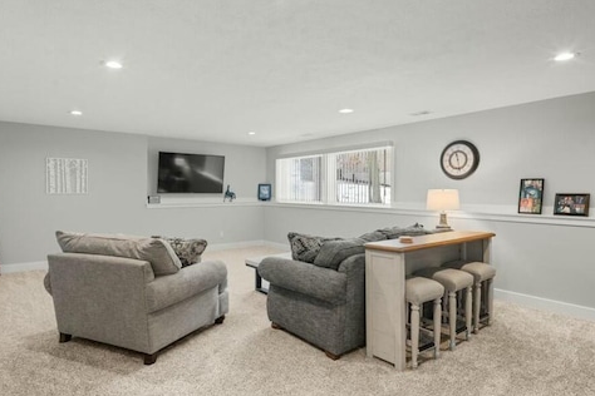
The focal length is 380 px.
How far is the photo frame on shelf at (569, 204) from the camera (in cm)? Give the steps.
Edges: (553, 203), (589, 205)
Actual size ≈ 37.4 cm
Size in the image = √((589 - 553)² + (205 - 203)²) = 36 px
Depth = focal length · actual size / size in the image = 380 · 37.4 / 36 = 394.8 cm
